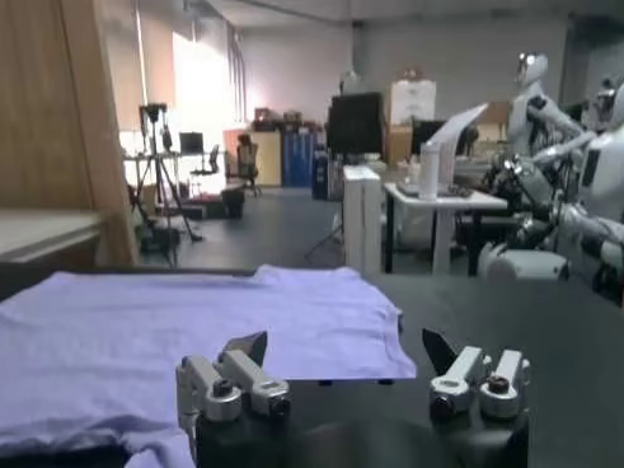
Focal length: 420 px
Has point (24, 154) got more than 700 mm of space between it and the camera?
yes
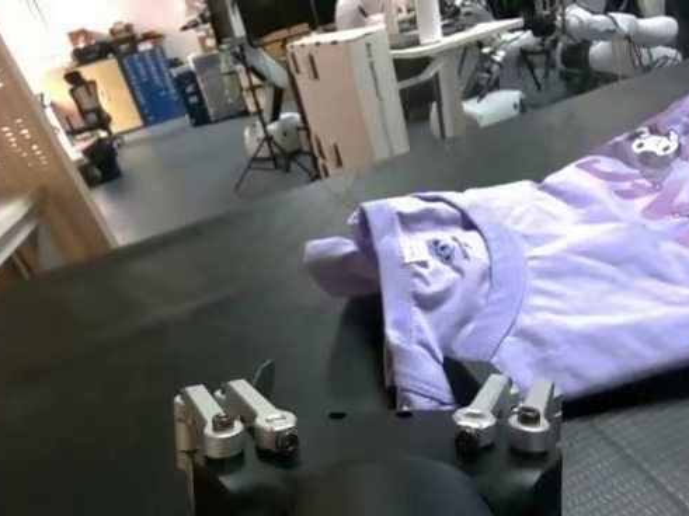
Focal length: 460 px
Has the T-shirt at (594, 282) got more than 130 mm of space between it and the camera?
yes
